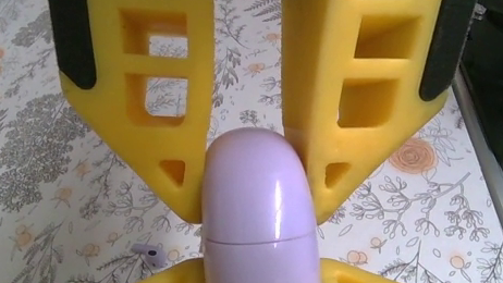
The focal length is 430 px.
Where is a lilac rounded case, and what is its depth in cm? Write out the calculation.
Location: (261, 266)
Edges: (204, 257), (317, 249)
Size in the image = sqrt((317 - 204)^2 + (257 - 249)^2) = 113 px
True size: about 1.9 cm
Depth = focal length * true size / size in the image = 430 * 1.9 / 113 = 7.2 cm
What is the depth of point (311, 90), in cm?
7.7
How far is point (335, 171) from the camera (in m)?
0.085
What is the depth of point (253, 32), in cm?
51.1
